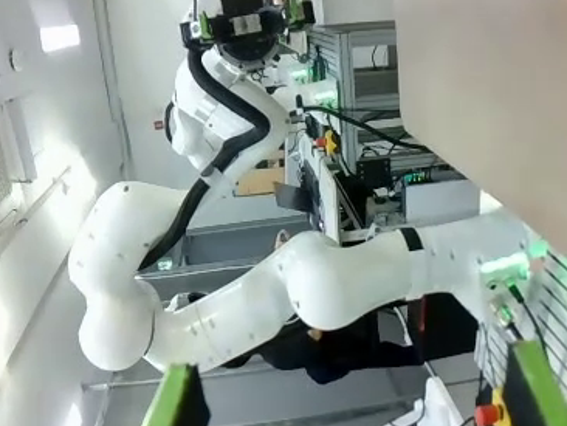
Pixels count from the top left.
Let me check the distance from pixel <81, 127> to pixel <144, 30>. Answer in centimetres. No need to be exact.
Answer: 159 centimetres
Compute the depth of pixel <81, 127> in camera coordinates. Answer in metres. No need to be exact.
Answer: 4.52 metres
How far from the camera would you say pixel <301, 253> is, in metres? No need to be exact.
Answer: 0.81 metres
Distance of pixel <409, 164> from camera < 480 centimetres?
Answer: yep
